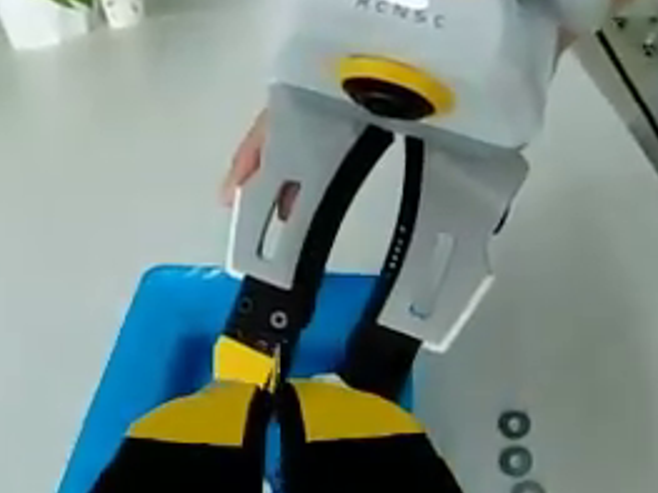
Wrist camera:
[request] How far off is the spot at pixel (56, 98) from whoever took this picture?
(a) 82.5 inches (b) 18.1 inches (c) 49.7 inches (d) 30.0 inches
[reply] b
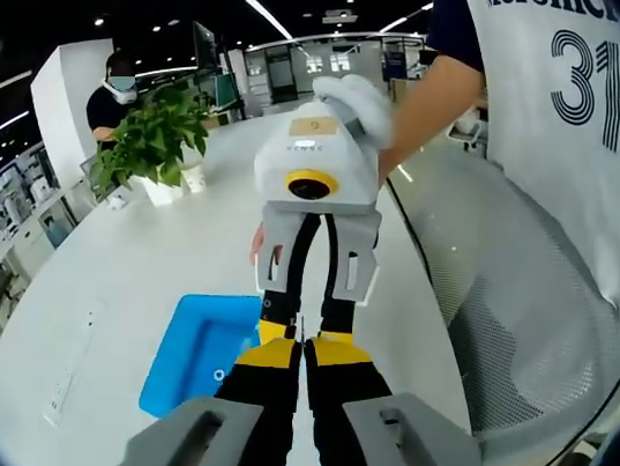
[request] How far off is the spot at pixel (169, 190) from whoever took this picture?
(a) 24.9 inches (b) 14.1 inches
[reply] a
